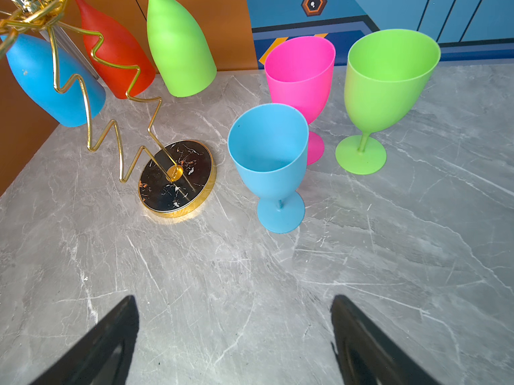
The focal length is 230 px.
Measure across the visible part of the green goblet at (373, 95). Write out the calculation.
Real size ~ 7.3 cm
Endpoints: (345, 81), (406, 113)
Apparent size = sqrt((406 - 345)**2 + (113 - 81)**2) = 69 px
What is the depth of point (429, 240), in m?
0.288
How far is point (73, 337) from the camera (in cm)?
34.6
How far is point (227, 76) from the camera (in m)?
0.581
